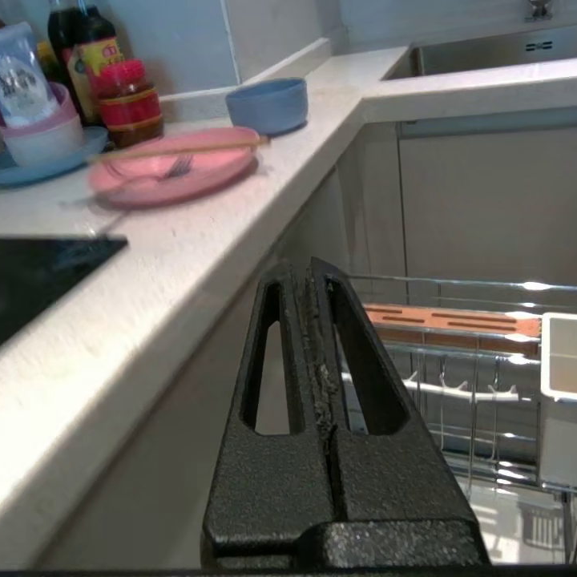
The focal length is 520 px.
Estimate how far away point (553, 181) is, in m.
0.75
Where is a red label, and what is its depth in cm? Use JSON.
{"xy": [131, 110], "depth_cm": 76.7}
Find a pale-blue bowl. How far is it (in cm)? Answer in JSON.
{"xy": [266, 105], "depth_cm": 66.1}
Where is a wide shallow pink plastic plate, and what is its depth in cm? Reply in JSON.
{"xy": [127, 183], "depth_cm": 58.2}
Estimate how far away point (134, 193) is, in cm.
54.5
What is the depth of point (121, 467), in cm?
36.0
